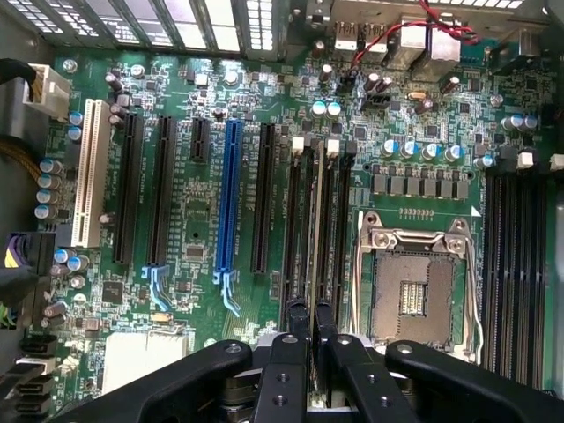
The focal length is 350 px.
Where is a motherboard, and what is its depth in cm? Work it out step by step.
Pixel: (253, 187)
Endpoints: (43, 230), (484, 224)
Apparent size = sqrt((484 - 43)^2 + (230 - 224)^2) = 441 px
Real size: about 27.1 cm
Distance from the camera = focal length * real size / apparent size = 350 * 27.1 / 441 = 21.5 cm
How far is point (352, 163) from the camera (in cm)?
20.4
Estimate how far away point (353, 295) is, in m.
0.21
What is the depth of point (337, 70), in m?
0.22
